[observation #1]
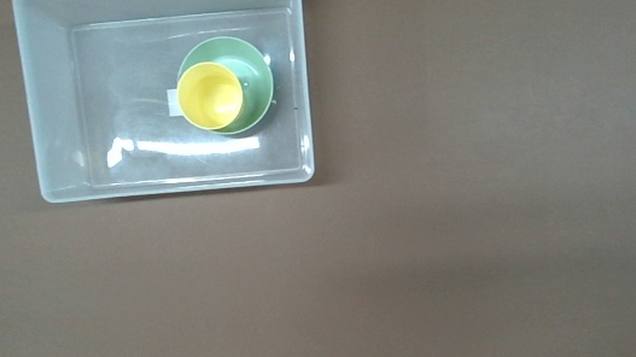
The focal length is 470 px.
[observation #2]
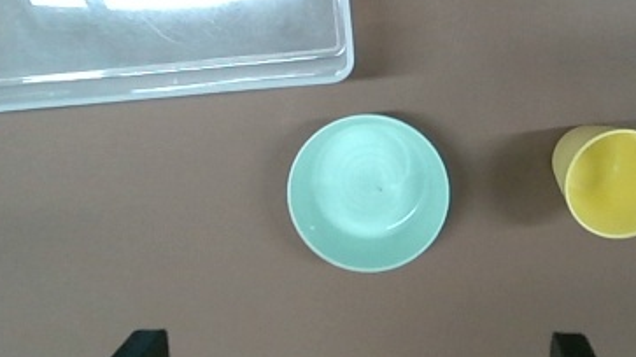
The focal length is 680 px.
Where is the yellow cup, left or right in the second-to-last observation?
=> left
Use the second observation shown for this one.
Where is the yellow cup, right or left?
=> right
